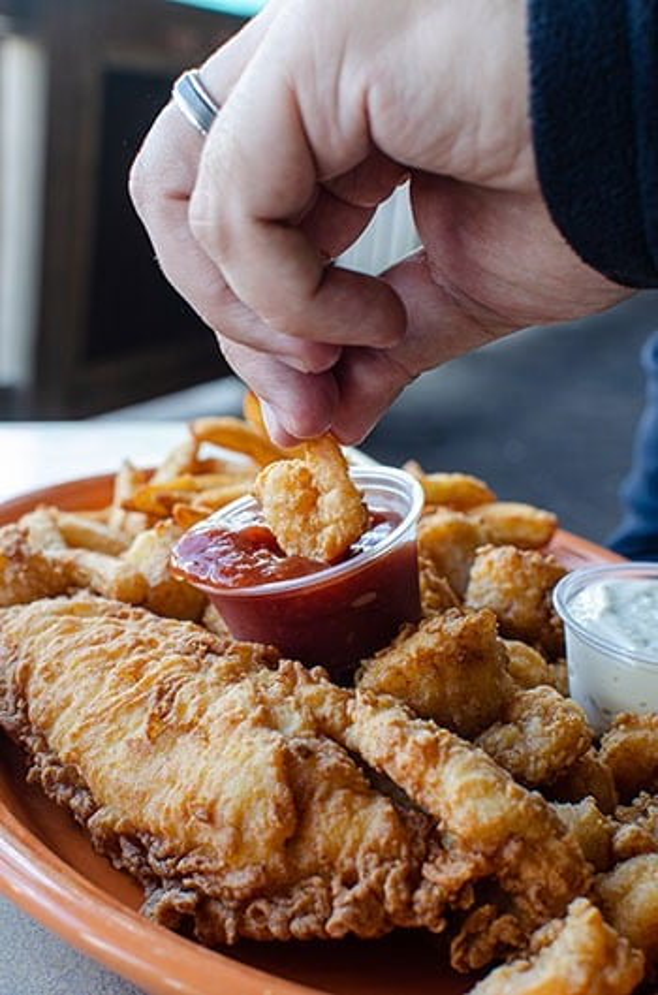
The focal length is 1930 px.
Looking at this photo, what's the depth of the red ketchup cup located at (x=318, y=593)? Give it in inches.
Approximately 20.4 in
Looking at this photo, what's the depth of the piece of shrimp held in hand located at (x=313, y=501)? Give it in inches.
Approximately 20.8 in
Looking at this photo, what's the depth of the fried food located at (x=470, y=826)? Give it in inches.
Approximately 17.1 in
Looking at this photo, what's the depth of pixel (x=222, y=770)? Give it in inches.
Approximately 18.1 in
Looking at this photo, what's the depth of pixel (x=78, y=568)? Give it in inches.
Approximately 23.7 in
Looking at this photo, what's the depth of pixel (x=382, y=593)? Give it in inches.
Approximately 20.9 in
